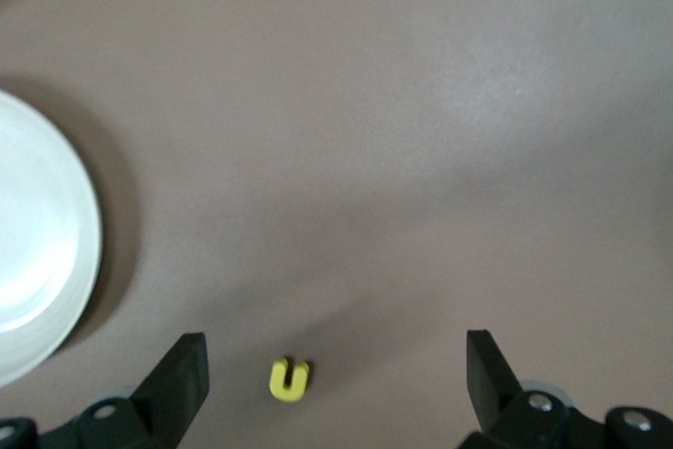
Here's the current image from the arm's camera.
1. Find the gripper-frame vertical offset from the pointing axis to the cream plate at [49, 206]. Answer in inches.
Up 1.0 in.
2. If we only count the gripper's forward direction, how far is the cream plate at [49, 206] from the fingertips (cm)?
13.5 cm.
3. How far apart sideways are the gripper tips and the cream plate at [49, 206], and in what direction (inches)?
Left 7.9 in.
